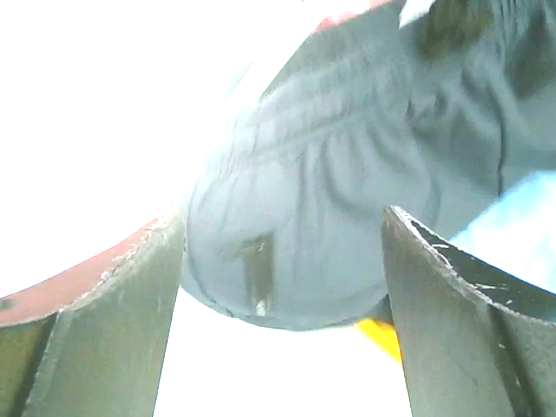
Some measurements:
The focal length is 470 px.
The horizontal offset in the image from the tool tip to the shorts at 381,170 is 53 mm to the right.
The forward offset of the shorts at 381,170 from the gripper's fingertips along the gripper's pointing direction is 79 mm.
